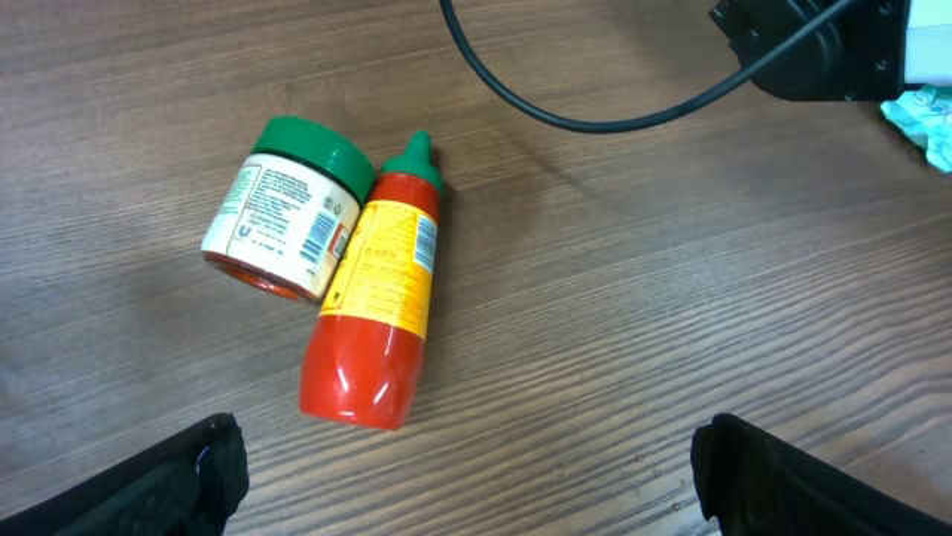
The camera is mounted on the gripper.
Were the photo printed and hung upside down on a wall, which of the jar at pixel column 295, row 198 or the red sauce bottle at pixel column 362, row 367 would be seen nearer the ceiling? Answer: the red sauce bottle
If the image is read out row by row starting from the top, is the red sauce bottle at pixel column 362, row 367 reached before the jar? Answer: no
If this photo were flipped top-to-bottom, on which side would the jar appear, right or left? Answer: left
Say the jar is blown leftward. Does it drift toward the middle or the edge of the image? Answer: the edge
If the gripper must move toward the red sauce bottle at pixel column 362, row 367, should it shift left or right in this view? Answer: left
